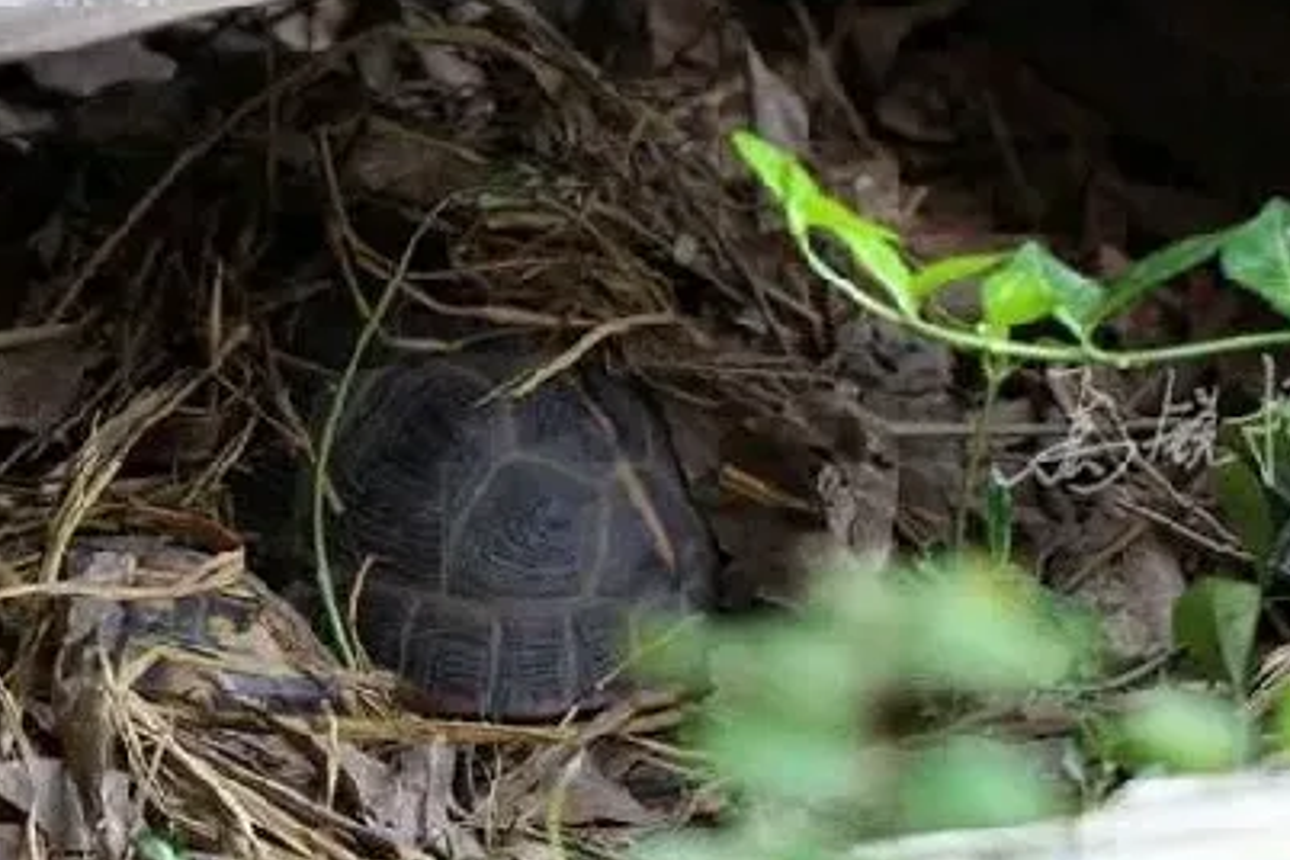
Tell which is farther away: the tortoise shell or pixel (803, 778).
the tortoise shell
how far between the tortoise shell at (508, 531) and pixel (1044, 194)
Use centimeters.
approx. 38cm
Hey, which is nearer the camera, pixel (168, 659) or pixel (1044, 194)?
pixel (168, 659)
